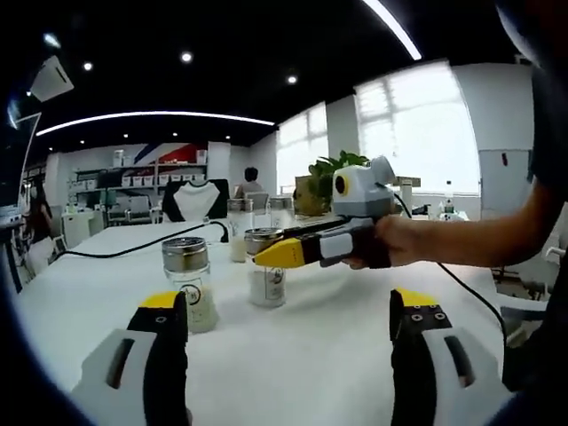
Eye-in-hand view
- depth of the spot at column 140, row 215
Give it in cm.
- around 305.1 centimetres
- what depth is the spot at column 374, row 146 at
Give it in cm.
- around 229.1 centimetres
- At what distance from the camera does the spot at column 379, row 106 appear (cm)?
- around 211.7 centimetres
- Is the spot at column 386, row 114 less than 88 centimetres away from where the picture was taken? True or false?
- false
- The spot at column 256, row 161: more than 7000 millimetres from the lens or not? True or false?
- false
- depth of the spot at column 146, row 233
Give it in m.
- around 0.572 metres
